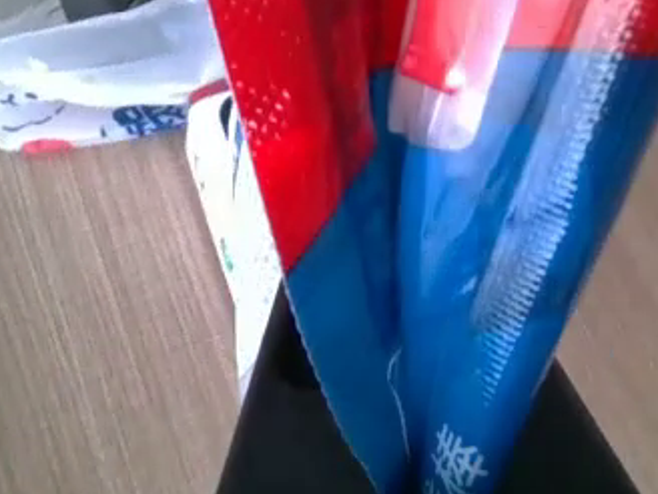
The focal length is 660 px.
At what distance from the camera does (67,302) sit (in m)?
0.311

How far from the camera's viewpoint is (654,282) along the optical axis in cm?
36.4

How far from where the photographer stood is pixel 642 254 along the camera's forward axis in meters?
0.367

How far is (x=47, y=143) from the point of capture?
1.059ft

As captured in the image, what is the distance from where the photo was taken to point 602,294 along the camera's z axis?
35.7 cm

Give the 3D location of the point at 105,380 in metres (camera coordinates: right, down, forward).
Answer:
(-0.104, 0.062, 0.304)

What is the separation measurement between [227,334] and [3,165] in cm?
14.2

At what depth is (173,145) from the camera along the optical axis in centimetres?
34.1

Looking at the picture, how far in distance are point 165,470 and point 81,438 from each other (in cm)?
4.1

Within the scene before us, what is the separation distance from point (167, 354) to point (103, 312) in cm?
3.7

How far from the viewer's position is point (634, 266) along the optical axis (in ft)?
1.196

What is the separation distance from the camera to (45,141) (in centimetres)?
32.2

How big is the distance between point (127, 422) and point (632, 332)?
26.3 cm

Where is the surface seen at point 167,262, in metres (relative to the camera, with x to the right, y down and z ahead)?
(-0.080, 0.007, 0.324)

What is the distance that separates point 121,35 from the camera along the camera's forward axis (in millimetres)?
273

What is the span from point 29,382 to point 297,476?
0.270m

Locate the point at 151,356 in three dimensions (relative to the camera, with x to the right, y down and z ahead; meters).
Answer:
(-0.084, 0.052, 0.310)
